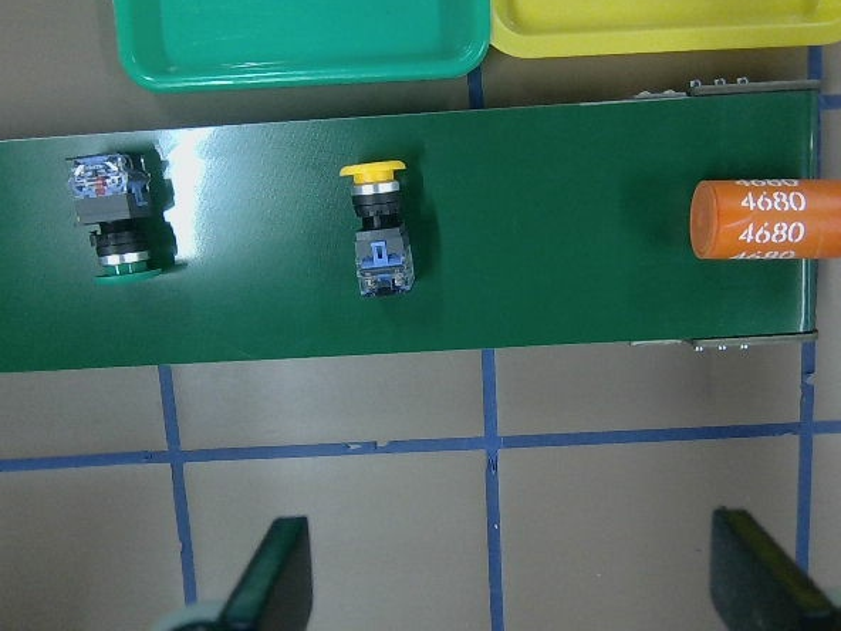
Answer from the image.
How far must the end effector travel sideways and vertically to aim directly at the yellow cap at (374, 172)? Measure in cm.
Left: 6.2 centimetres; up: 10.1 centimetres.

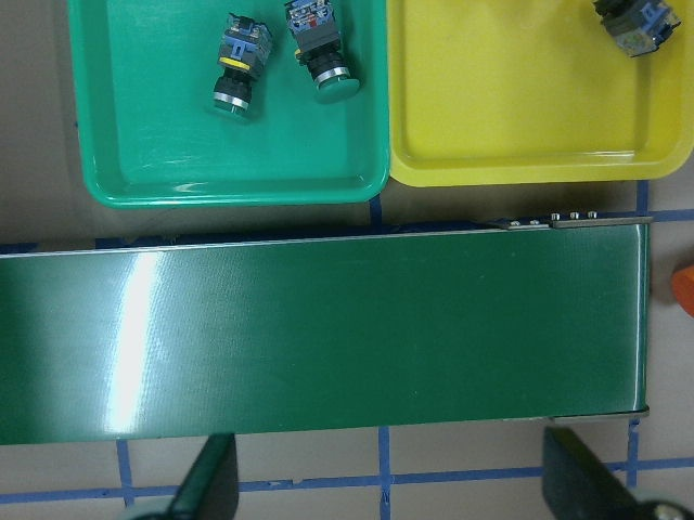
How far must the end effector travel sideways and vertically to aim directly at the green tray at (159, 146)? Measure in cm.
Left: 17.4 centimetres; up: 12.4 centimetres.

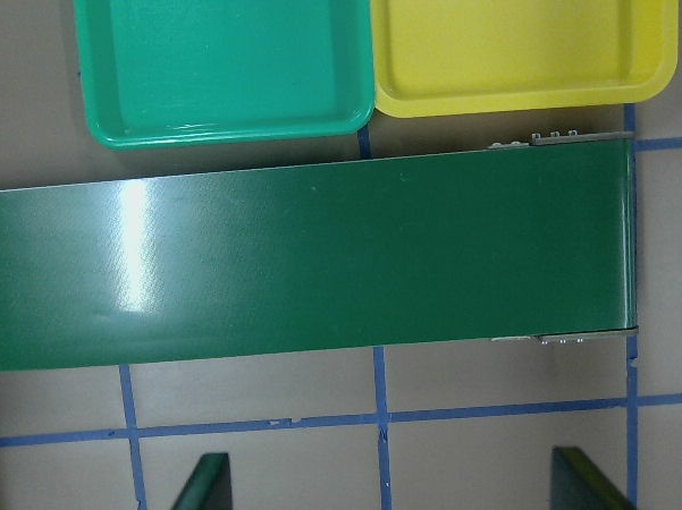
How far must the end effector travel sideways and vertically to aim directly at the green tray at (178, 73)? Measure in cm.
Left: 16.4 centimetres; up: 20.0 centimetres.

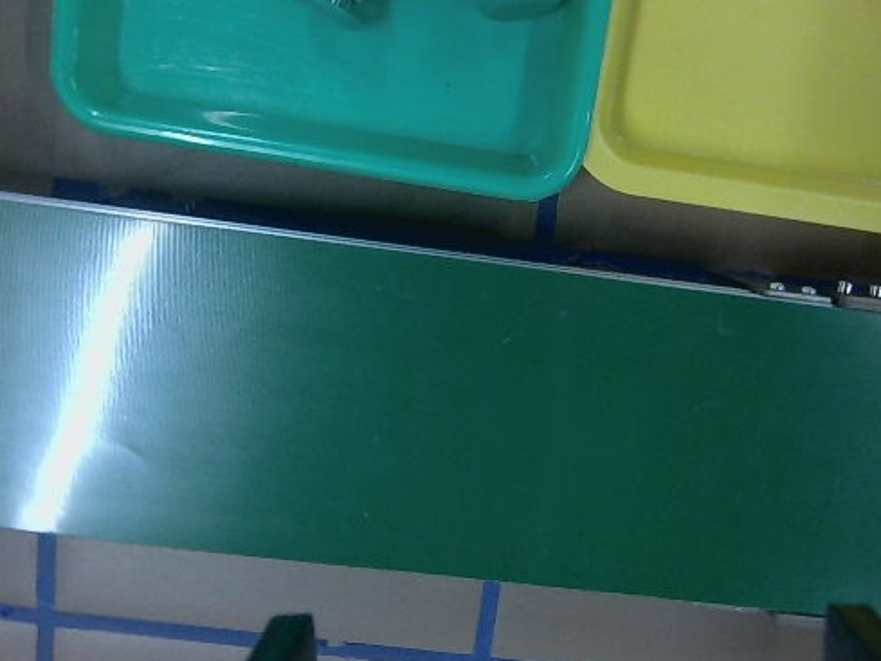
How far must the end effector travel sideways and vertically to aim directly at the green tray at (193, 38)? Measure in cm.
Left: 16.2 centimetres; up: 16.8 centimetres.

